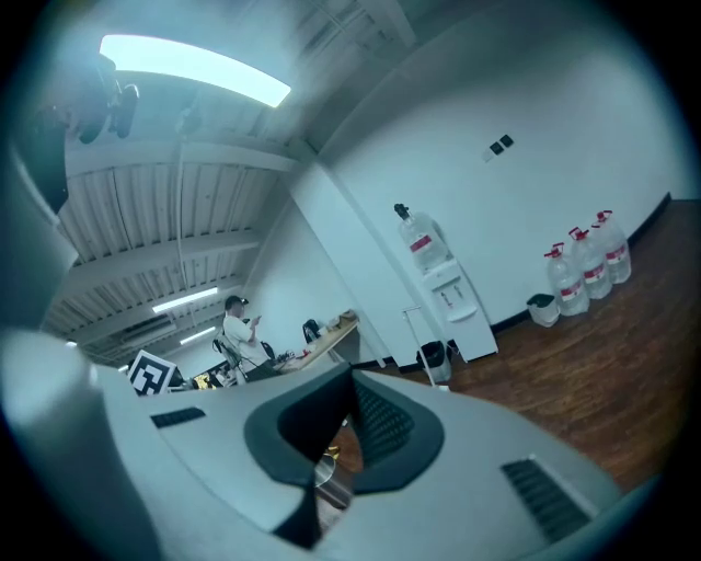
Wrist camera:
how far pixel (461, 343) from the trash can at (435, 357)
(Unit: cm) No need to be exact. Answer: 27 cm
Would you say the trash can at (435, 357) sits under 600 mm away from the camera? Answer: no
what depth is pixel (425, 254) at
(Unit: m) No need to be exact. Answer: 1.24 m
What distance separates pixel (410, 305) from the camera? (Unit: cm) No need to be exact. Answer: 142 cm
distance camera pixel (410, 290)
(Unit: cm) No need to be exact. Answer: 144 cm
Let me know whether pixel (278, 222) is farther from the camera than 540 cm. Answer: no
